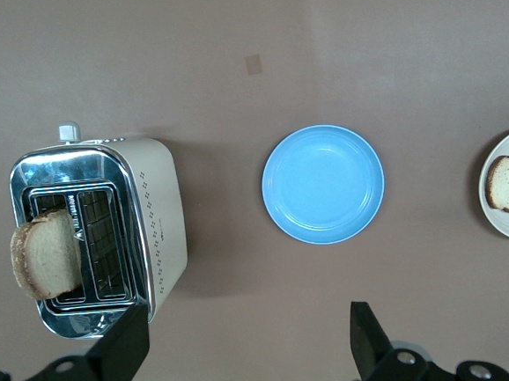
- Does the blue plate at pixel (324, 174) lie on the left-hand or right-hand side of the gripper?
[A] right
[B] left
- A
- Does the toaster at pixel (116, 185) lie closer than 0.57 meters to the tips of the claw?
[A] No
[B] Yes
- B
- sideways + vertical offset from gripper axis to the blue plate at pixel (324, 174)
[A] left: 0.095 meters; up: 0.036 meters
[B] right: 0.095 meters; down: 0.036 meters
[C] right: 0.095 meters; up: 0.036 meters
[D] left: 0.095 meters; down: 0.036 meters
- C
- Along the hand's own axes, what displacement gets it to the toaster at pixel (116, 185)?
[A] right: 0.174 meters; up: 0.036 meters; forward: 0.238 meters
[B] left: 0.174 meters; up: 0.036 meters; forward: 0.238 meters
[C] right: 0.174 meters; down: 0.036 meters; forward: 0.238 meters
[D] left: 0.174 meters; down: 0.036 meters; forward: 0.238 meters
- B
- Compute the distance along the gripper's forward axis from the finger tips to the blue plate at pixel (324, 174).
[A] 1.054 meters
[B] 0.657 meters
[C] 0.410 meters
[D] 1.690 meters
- C
